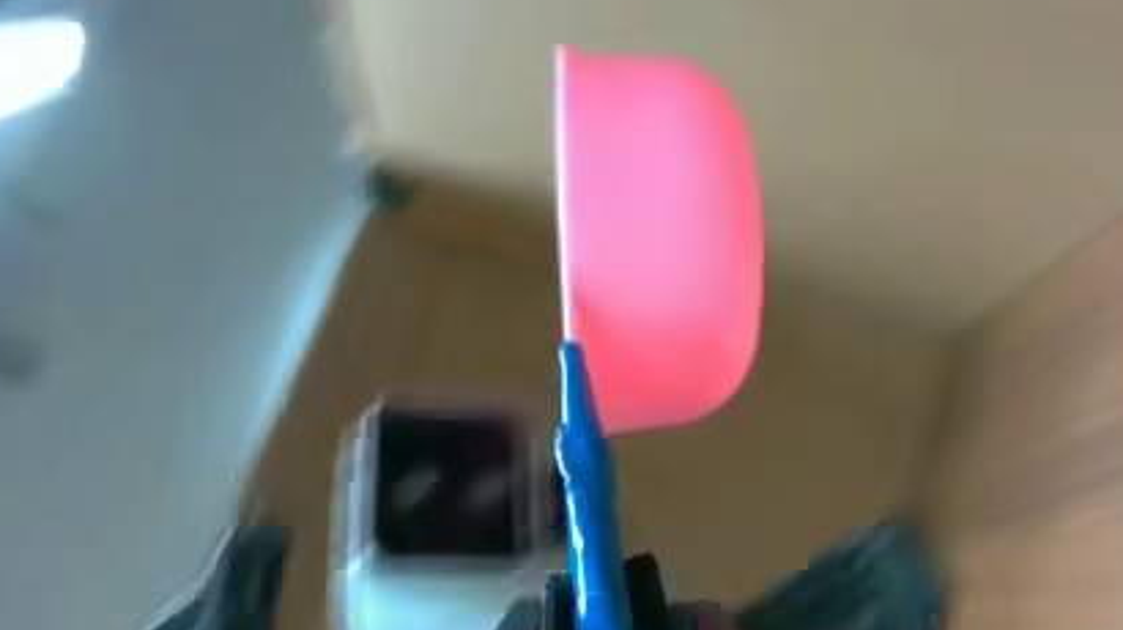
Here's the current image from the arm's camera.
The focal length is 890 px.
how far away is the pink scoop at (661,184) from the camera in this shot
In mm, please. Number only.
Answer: 138
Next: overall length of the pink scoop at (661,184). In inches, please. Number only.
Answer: 2.4
